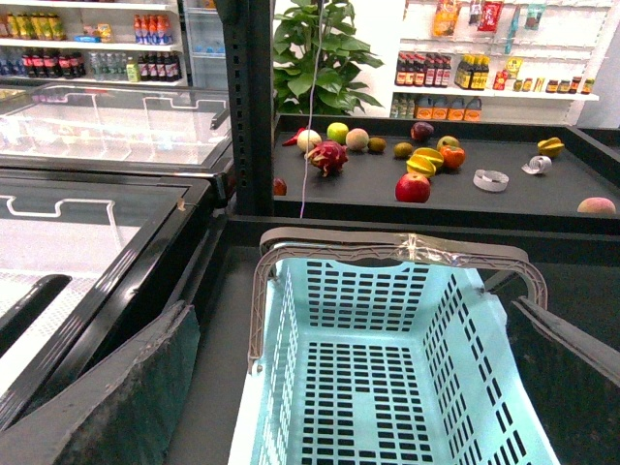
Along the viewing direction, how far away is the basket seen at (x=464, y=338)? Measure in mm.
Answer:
Roughly 513mm.
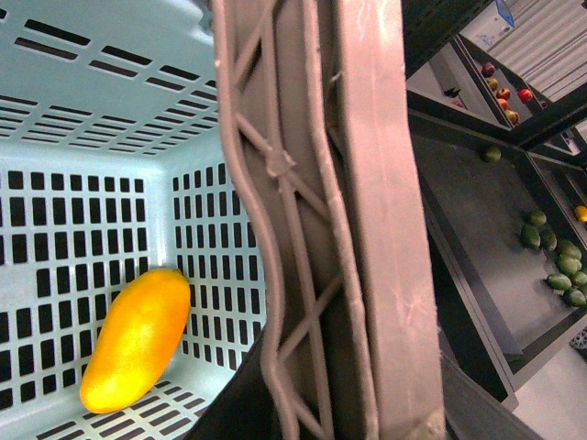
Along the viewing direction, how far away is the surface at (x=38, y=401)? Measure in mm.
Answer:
Roughly 267mm.
